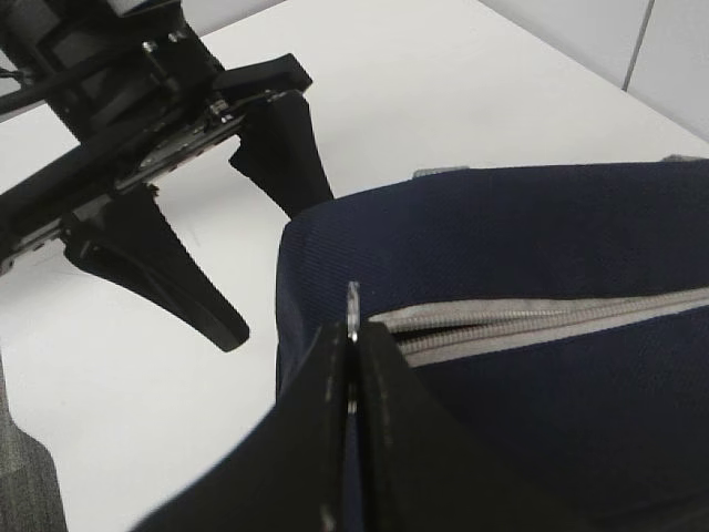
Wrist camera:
Guess how far the spot at 455,502 is from the lens. -> The spot at 455,502 sits about 0.06 m away.
What's the 3D distance the spot at 535,108 to the spot at 536,74? -> roughly 0.05 m
What's the depth to the spot at 553,154? -> It's about 0.51 m away.
Let me know the depth of the spot at 536,74. -> Roughly 0.59 m.
Depth reading at the spot at 527,94? -> Maybe 0.57 m.
Which is the closer of the two, the spot at 126,367 or the spot at 521,36? -> That's the spot at 126,367.
Tell me the distance from the viewpoint to the spot at 535,108. -> About 0.55 m.
